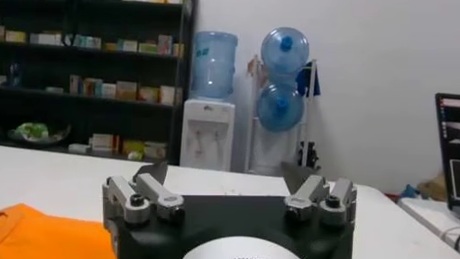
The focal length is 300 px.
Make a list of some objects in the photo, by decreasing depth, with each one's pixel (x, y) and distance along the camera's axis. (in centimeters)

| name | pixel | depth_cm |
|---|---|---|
| white bottle rack | [266, 150] | 207.4 |
| small cardboard box | [11, 36] | 205.8 |
| small cardboard box | [125, 90] | 204.2 |
| small cardboard box | [147, 94] | 204.0 |
| small cardboard box | [128, 45] | 199.6 |
| small cardboard box | [151, 47] | 198.5 |
| small cardboard box | [165, 42] | 195.8 |
| small cardboard box | [167, 94] | 187.3 |
| blue water jug | [214, 51] | 176.0 |
| white water dispenser | [207, 132] | 173.9 |
| blue water jug | [285, 50] | 159.8 |
| blue water jug | [280, 106] | 158.0 |

